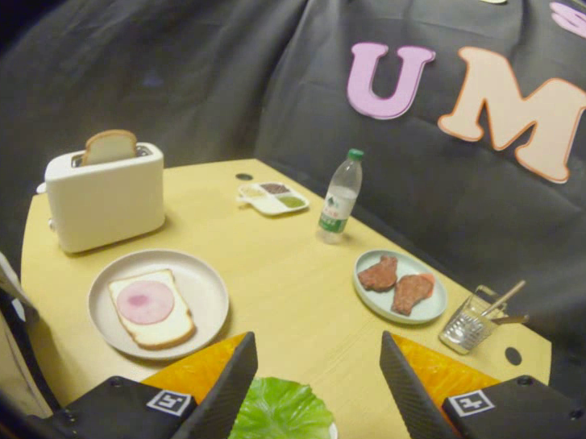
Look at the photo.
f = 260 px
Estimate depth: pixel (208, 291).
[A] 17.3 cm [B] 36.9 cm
[B] 36.9 cm

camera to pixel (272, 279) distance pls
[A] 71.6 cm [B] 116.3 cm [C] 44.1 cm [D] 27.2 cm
[C] 44.1 cm

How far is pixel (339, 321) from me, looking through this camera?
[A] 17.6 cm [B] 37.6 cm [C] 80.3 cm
[B] 37.6 cm

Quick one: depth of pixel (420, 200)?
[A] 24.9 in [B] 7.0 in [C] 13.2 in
[A] 24.9 in

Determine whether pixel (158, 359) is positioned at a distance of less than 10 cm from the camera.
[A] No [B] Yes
[A] No

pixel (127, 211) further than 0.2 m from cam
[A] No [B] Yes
[B] Yes

